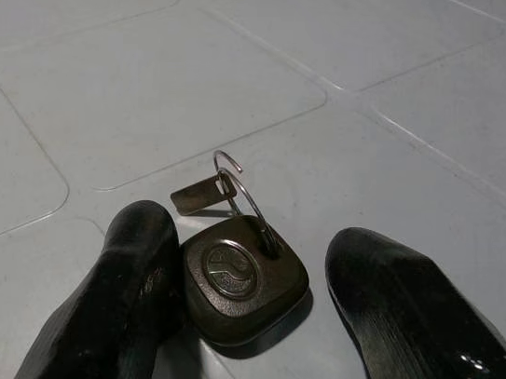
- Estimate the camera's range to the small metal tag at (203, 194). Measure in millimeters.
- I'd estimate 123 mm.
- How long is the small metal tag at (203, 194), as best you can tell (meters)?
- around 0.020 m
